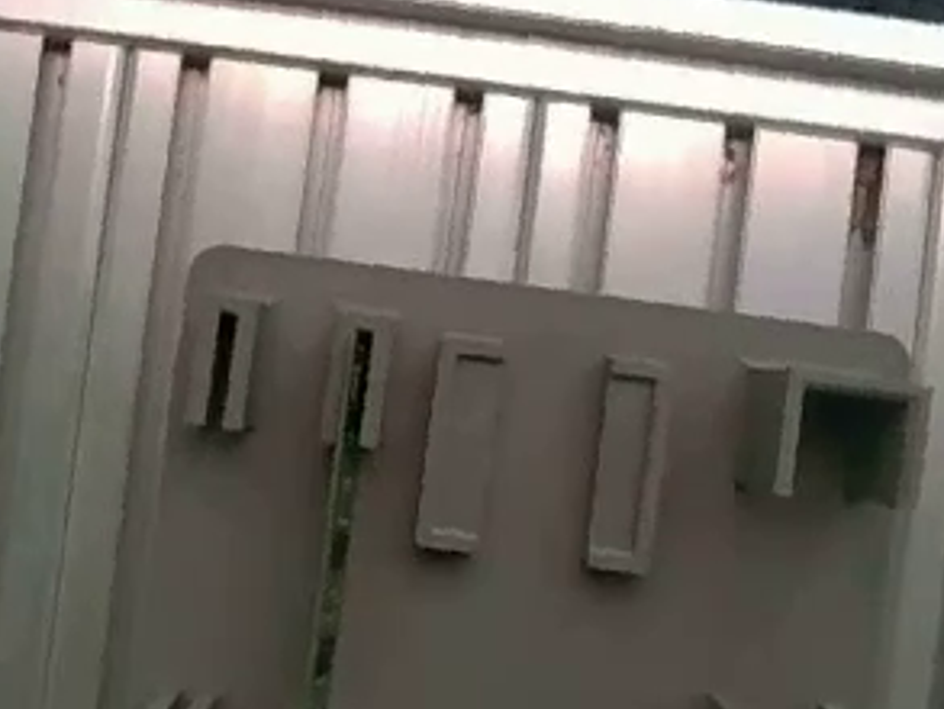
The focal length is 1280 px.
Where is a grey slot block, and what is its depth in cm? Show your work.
Pixel: (465, 407)
Endpoints: (446, 554), (476, 336)
Size in pixels = √((476 − 446)² + (554 − 336)²) = 220 px
Actual size ≈ 6.0 cm
Distance = focal length × actual size / size in pixels = 1280 × 6.0 / 220 = 34.9 cm
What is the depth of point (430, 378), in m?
0.357
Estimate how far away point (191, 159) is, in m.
0.371
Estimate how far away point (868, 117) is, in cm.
37.4
